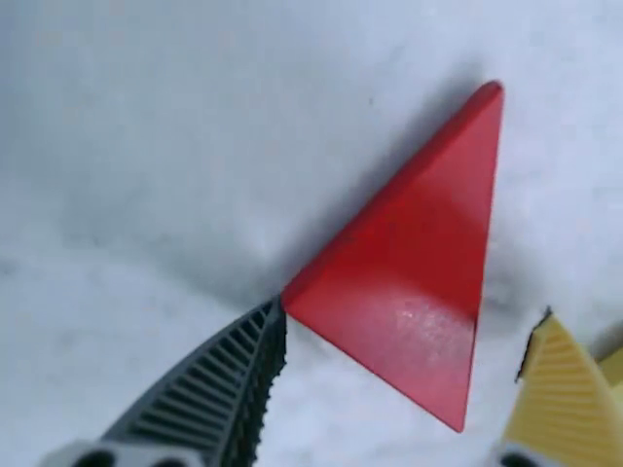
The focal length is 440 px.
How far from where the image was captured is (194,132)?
9.9cm

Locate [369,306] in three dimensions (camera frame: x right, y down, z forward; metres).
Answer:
(0.014, 0.018, 0.108)

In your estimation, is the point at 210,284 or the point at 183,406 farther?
the point at 210,284

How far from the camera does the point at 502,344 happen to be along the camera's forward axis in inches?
4.86

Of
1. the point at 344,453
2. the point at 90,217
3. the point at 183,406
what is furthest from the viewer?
the point at 344,453

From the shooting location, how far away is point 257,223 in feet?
0.36

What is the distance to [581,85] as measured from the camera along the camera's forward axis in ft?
0.31

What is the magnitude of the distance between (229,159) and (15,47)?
50 mm

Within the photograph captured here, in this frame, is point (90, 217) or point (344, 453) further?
point (344, 453)

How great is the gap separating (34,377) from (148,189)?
7.4cm

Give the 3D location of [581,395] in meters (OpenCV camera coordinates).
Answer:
(0.056, 0.033, 0.091)

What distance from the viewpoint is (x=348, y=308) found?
4.27 inches

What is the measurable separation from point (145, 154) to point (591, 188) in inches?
4.09

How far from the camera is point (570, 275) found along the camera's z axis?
114mm

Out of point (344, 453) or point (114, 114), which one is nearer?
point (114, 114)

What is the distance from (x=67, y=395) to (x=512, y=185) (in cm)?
13.9

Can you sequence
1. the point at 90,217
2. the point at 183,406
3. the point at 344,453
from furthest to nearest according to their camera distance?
the point at 344,453, the point at 90,217, the point at 183,406

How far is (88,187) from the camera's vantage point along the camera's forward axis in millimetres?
105

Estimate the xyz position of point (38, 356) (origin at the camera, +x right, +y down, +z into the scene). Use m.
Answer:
(-0.079, 0.035, 0.128)

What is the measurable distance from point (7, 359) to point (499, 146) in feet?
0.48

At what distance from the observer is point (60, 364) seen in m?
0.13

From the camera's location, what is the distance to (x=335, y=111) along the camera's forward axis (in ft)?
0.32
